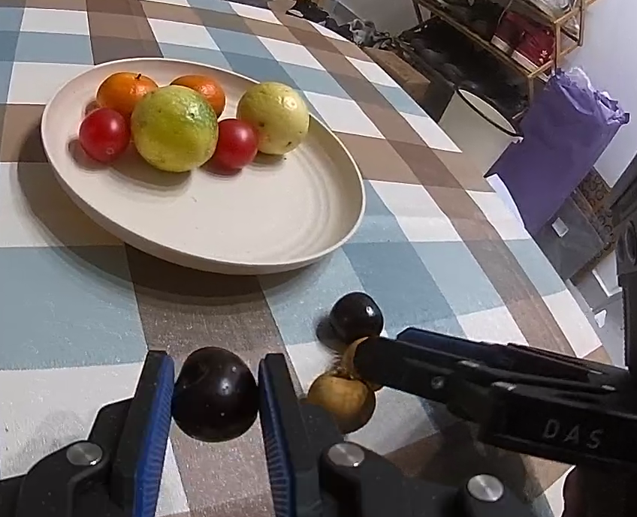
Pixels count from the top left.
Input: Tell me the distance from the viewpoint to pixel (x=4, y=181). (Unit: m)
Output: 0.220
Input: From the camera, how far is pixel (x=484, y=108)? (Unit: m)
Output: 1.526
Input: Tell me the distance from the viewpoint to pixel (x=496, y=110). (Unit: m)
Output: 1.562
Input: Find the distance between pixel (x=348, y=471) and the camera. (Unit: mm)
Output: 76
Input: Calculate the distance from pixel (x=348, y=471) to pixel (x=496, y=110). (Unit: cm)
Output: 172.7
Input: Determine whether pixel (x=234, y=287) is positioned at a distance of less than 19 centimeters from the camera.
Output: nope
